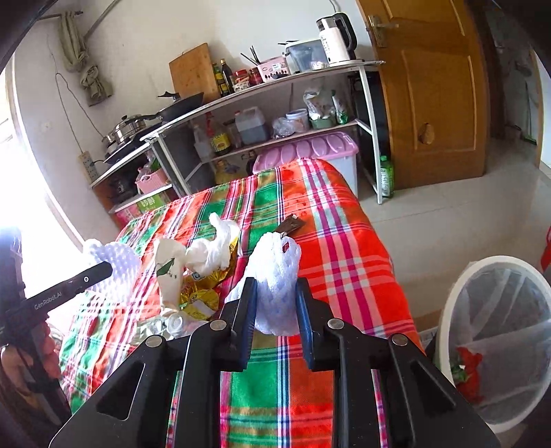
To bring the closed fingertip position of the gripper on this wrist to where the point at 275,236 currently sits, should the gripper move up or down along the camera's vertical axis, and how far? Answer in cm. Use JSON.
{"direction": "up", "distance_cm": 3.3}

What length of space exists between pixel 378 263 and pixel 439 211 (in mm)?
993

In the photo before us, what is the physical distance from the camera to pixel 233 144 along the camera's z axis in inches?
47.87

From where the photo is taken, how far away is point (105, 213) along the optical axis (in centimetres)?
116.2

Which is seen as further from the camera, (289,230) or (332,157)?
(332,157)

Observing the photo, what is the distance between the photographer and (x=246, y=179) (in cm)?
45.6

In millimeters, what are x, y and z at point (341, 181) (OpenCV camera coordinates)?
(119, -89, 353)

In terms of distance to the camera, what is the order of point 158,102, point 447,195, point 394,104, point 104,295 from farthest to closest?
point 158,102 > point 447,195 > point 394,104 > point 104,295

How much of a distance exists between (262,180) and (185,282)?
273mm

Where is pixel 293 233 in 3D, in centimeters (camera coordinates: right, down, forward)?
(2.6, 0.2, 27.6)

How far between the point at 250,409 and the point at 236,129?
1.285 meters

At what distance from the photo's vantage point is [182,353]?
0.216ft

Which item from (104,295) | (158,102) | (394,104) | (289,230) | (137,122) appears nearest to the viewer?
(104,295)

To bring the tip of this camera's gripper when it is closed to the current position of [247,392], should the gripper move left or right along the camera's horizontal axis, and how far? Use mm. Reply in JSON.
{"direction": "left", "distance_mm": 24}

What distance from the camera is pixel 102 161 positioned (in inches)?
42.52

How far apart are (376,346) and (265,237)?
9.1cm

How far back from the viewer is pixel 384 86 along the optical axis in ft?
2.386

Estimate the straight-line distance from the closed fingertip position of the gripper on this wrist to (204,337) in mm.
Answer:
67

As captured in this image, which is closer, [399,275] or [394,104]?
[399,275]

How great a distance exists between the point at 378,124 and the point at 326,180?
0.890 m

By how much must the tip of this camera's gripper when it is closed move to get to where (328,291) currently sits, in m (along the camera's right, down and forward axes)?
(0.052, 0.021, 0.066)

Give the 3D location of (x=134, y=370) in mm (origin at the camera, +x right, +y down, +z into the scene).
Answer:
(-48, 47, 49)

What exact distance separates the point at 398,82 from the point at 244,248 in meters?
1.055

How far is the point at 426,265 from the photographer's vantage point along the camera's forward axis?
2.265 ft

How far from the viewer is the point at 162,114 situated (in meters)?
0.841

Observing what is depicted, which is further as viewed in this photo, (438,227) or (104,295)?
(438,227)

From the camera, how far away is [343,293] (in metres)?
0.189
